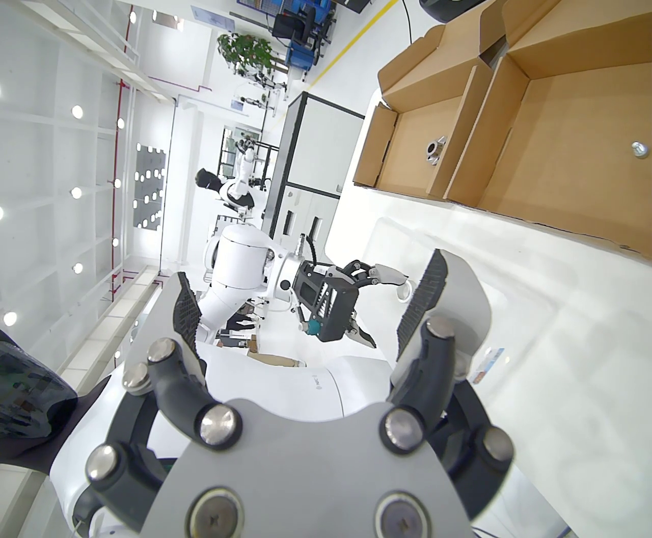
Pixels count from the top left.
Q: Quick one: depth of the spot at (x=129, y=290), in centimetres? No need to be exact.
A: around 580 cm
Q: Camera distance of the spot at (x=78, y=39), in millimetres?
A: around 3210 mm
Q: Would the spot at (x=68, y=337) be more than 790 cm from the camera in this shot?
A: no
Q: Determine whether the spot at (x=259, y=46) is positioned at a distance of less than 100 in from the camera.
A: no
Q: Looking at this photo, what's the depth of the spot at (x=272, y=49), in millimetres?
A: around 4068 mm
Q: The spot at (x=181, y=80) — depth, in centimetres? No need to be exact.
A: around 518 cm
